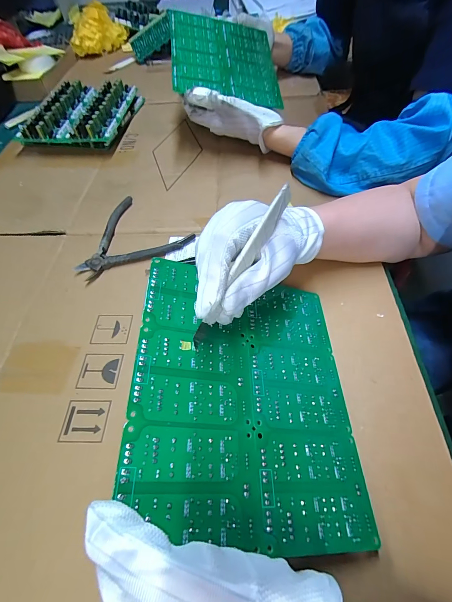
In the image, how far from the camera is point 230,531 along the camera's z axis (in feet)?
0.56

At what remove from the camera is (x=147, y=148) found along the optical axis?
52.2cm

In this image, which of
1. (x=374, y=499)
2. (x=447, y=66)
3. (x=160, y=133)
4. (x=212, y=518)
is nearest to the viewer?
(x=212, y=518)

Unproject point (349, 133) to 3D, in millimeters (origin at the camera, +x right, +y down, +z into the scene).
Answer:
(179, -243, 424)

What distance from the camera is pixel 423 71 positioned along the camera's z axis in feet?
1.26

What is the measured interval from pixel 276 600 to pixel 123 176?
1.687 feet

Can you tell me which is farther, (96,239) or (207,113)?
(207,113)

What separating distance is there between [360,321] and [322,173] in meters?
0.22

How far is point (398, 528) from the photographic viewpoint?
21.0cm

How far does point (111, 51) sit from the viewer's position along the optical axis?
0.80m

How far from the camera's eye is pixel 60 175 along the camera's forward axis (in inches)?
19.14

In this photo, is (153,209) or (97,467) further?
(153,209)

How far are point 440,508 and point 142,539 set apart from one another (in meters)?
0.21

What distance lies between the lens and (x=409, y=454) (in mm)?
234

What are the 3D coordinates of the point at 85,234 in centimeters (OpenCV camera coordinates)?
(-19.5, -9.2, 40.6)

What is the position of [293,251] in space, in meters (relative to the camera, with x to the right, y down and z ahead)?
(0.055, -0.040, 0.237)

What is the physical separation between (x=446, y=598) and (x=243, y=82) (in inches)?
24.44

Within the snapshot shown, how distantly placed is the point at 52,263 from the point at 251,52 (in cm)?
48.2

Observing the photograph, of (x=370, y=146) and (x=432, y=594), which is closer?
(x=432, y=594)

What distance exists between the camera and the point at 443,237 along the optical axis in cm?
31.6

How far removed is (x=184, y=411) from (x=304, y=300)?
0.548 feet

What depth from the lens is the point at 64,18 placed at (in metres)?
1.00

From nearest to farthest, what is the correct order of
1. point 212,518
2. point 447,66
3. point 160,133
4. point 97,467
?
point 212,518 < point 97,467 < point 447,66 < point 160,133
